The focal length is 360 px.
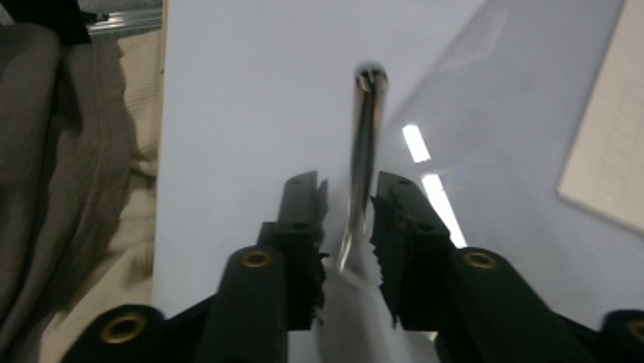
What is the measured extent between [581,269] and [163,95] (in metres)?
0.174

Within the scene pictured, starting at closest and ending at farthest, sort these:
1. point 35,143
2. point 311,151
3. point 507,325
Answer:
point 507,325
point 311,151
point 35,143

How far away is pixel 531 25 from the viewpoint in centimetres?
18.1

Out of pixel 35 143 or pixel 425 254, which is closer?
pixel 425 254

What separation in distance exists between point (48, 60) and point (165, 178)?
6.99 inches

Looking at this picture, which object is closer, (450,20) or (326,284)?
(326,284)

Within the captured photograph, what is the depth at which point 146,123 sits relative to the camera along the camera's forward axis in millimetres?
246

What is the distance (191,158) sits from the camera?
0.142m

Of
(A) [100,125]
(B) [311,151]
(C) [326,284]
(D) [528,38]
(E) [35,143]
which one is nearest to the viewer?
(C) [326,284]

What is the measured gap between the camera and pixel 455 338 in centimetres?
6.7

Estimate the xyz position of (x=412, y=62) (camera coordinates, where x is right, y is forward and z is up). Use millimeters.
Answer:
(42, 169, 55)

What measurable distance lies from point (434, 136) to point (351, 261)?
0.064 meters

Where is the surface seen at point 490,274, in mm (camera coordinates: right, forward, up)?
(30, 65, -17)

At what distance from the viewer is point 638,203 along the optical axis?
0.426 feet

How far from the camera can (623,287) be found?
11.5 cm

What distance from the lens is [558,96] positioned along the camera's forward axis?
156 mm

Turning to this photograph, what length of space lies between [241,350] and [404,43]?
16.3cm

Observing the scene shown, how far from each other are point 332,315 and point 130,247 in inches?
6.07

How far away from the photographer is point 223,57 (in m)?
0.172

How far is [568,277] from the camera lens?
116 millimetres

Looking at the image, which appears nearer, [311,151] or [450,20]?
[311,151]

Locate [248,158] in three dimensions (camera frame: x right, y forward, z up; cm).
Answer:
(-2.9, 14.1, 0.9)

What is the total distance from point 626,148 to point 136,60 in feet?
0.961
